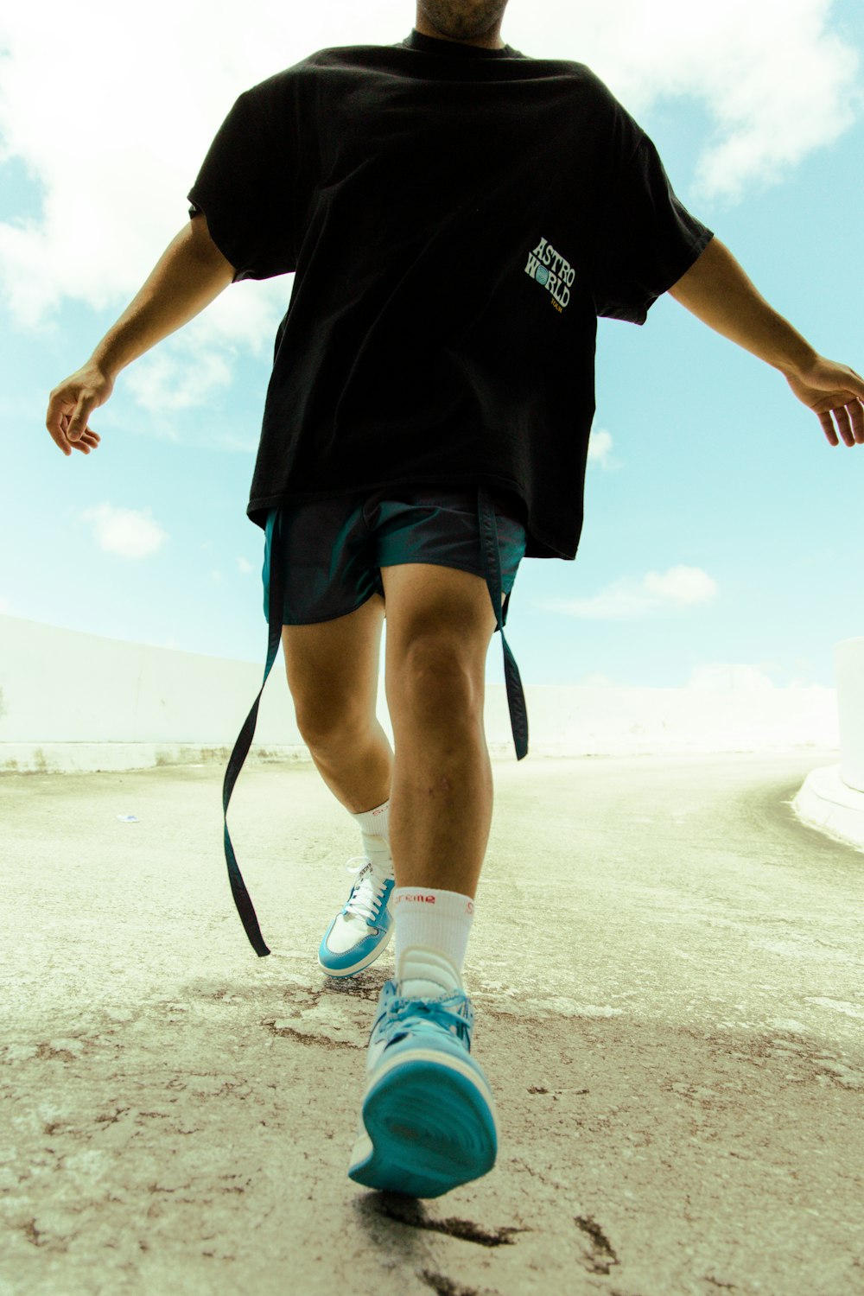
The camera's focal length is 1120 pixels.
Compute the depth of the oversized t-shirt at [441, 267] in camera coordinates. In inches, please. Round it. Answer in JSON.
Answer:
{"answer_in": 51}
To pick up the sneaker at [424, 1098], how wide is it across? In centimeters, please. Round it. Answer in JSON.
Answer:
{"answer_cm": 10}
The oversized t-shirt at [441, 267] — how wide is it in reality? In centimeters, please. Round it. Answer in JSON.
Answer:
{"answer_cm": 64}
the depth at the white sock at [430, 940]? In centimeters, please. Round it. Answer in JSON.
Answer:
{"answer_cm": 104}
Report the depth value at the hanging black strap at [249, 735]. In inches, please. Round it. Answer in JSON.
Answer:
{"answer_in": 53}
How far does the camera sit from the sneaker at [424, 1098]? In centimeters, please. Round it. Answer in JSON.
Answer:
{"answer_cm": 88}
